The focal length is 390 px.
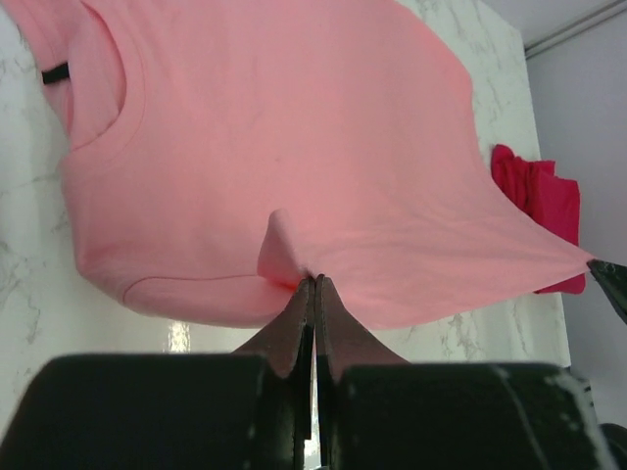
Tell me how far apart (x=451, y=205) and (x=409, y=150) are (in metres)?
0.10

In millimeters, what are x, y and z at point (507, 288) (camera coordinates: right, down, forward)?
(232, 64, 470)

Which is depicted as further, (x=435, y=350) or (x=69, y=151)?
(x=435, y=350)

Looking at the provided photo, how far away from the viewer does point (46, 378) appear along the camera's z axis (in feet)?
0.11

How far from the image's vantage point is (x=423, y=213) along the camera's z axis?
1.658 feet

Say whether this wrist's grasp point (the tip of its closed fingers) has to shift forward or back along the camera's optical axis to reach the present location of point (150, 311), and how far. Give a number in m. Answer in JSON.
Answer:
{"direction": "forward", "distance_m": 0.118}

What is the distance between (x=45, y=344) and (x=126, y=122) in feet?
0.54

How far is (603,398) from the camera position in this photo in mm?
742

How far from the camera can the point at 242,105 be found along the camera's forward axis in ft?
1.18

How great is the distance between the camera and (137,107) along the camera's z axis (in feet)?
0.98

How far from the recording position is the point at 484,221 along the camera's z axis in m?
0.55

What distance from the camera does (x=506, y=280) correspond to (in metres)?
0.47

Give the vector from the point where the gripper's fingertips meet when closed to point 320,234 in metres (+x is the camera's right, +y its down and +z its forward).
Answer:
(0.003, -0.021, 0.244)

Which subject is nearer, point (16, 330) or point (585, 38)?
point (16, 330)

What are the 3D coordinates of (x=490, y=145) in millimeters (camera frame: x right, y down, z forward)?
(293, -156, 654)

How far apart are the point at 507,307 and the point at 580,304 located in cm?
28.7

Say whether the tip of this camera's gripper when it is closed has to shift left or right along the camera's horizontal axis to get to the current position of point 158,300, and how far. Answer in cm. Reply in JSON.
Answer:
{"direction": "left", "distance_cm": 10.9}

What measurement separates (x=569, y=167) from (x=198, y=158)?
79.4 centimetres

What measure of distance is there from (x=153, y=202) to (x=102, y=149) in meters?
0.05

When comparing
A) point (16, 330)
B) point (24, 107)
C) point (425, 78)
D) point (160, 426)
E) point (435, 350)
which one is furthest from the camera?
point (425, 78)

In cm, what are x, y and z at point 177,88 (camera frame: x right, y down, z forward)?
(-11.9, -12.5, 32.2)

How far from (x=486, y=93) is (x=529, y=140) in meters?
0.16

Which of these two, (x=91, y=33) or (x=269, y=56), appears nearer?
(x=91, y=33)

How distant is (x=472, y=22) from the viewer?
2.259 ft

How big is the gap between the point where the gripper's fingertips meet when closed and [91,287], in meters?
0.19

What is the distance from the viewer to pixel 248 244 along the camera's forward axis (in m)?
0.34

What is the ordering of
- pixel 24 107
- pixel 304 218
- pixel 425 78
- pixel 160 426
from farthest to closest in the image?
1. pixel 425 78
2. pixel 304 218
3. pixel 24 107
4. pixel 160 426
